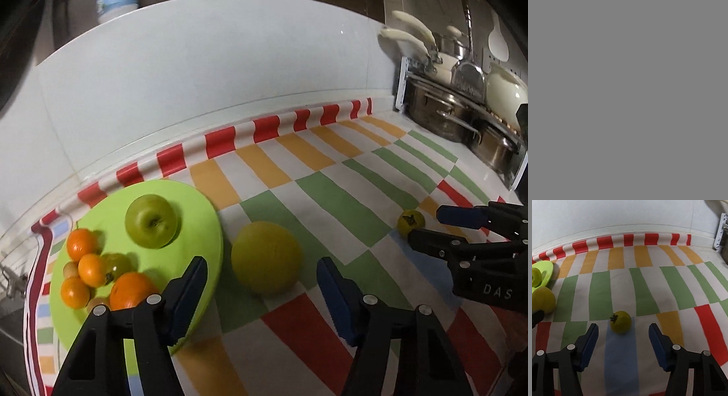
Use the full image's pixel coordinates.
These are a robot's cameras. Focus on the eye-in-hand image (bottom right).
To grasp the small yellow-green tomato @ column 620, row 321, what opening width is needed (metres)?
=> 0.027m.
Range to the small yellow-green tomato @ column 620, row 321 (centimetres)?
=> 12.9cm.
